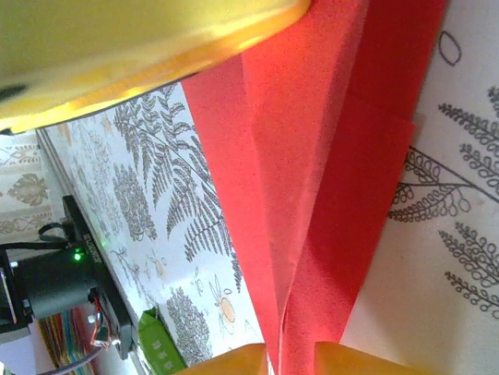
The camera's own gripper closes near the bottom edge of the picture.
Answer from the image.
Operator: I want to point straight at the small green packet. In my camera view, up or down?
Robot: Down
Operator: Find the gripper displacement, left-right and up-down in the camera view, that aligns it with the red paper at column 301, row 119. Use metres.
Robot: 0.002 metres to the right and 0.059 metres up
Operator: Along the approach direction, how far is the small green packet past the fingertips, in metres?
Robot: 0.094 metres
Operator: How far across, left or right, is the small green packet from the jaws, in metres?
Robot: 0.075 metres to the left
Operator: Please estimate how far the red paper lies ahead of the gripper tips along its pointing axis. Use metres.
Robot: 0.006 metres
